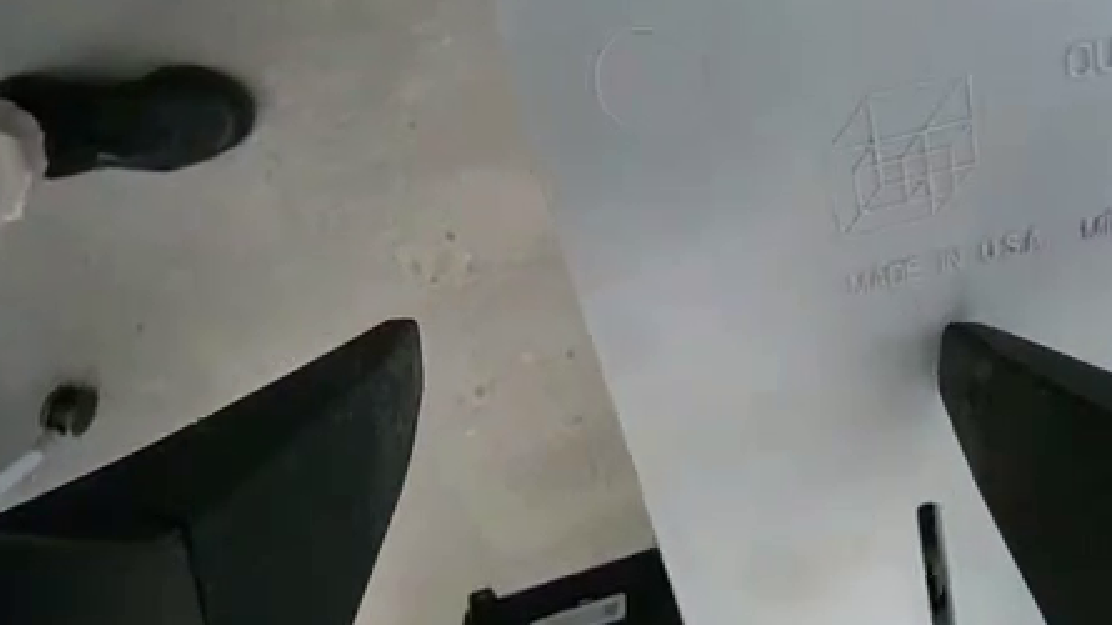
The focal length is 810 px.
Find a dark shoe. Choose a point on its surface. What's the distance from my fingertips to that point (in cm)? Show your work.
Where the fingertips would meet: pixel (707, 366), depth: about 10.9 cm
Dark shoe: pixel (158, 123), depth: about 88.6 cm
Ahead = object depth - fingertip depth = 88.6 - 10.9 = 77.7 cm
Right of the fingertips: about -52.7 cm
Down from the fingertips: about -13.3 cm
Distance = sqrt(ahead^2 + right^2 + down^2) = sqrt(77.7^2 + (-52.7)^2 + (-13.3)^2) = 94.8 cm
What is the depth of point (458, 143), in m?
0.962
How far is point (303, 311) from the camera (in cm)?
104.4
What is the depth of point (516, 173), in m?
0.979
